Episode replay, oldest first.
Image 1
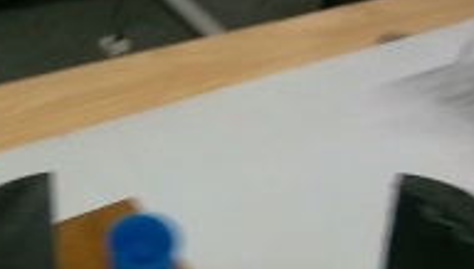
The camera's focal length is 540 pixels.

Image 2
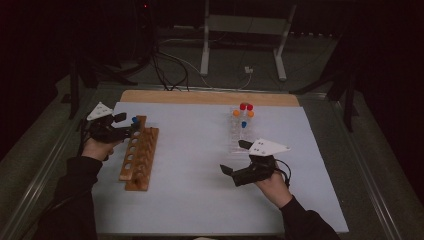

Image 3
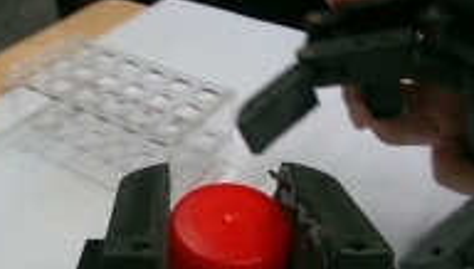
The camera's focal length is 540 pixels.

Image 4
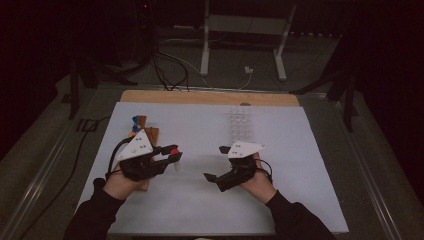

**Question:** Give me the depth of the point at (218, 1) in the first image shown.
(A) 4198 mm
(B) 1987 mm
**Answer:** B

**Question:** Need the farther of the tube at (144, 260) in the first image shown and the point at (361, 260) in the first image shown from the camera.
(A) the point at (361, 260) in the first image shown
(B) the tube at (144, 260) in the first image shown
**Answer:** A

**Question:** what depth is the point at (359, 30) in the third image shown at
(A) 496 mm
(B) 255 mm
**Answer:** B

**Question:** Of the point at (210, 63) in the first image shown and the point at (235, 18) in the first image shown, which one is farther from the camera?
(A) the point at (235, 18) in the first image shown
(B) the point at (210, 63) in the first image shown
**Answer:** A

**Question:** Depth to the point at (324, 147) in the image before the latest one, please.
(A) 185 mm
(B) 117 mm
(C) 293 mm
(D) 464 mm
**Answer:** D

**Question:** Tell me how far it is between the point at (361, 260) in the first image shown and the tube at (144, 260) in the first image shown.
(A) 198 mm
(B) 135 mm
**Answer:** A

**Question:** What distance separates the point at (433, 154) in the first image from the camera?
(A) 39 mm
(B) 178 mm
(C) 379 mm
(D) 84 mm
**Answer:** C

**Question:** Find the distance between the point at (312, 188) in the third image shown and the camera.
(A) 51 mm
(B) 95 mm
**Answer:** B

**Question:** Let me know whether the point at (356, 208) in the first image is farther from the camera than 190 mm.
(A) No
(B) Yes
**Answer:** B

